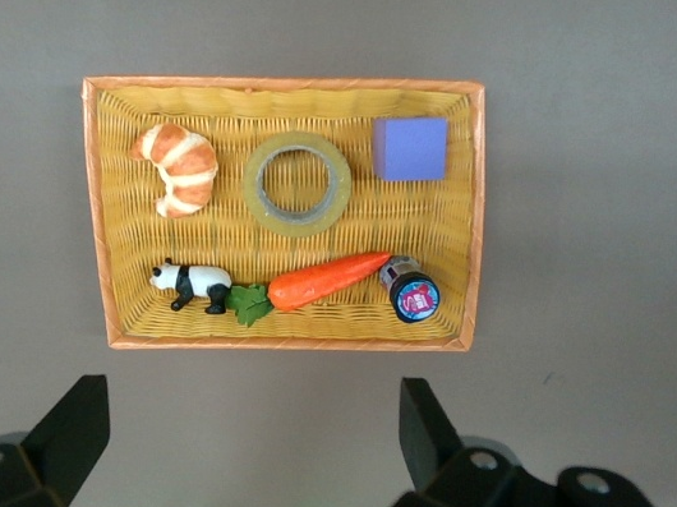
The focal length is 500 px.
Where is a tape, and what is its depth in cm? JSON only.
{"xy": [282, 221], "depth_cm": 51.6}
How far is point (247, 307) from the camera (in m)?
0.544
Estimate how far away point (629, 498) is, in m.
0.092
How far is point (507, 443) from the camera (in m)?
0.632
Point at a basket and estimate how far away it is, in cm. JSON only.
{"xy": [427, 220], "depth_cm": 56.4}
